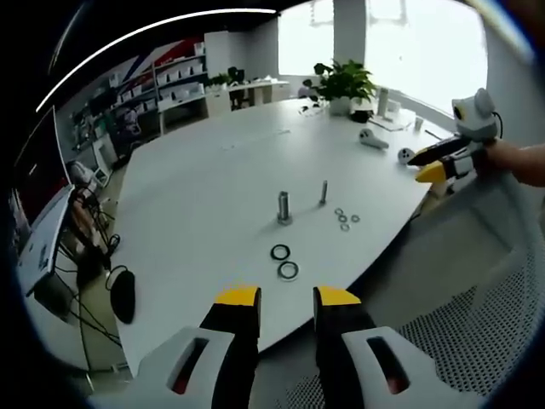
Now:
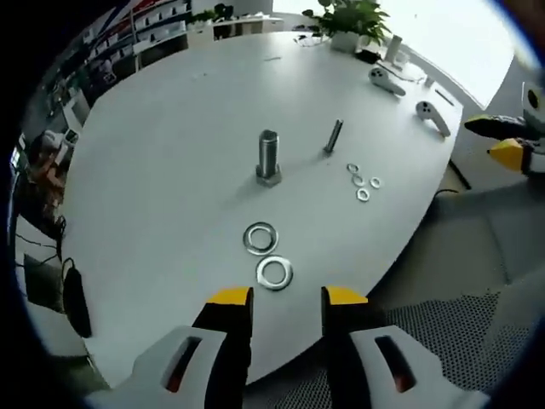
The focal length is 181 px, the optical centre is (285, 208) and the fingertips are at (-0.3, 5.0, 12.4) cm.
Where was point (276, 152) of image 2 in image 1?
[288, 204]
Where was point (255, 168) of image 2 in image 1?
[277, 214]
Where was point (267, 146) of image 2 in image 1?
[283, 200]
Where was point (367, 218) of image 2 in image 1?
[348, 242]
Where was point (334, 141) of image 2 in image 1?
[324, 195]
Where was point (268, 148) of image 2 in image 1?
[284, 202]
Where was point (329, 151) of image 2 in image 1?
[322, 202]
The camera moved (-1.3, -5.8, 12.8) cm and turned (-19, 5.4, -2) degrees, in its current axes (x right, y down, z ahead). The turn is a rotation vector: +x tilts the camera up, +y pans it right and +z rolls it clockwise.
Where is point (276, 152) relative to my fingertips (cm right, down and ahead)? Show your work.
Same point in image 1: (288, 204)
Lens distortion: too large to triangulate
Depth by eye ≈ 17.6 cm
Right of the camera ≈ -0.9 cm
Down from the camera ≈ -5.6 cm
From the fingertips = (right, down, depth) - fingertips = (-0.9, -5.6, 17.6) - (-0.3, 5.0, 12.4) = (-0.6, -10.6, 5.2) cm
Would the fingertips close on that exact spot? no
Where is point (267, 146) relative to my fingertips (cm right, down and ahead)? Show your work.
Same point in image 1: (283, 200)
Lens distortion: too large to triangulate
Depth by eye ≈ 16.4 cm
Right of the camera ≈ -1.6 cm
Down from the camera ≈ -5.8 cm
From the fingertips = (right, down, depth) - fingertips = (-1.6, -5.8, 16.4) - (-0.3, 5.0, 12.4) = (-1.3, -10.8, 4.0) cm
Would the fingertips close on that exact spot? no
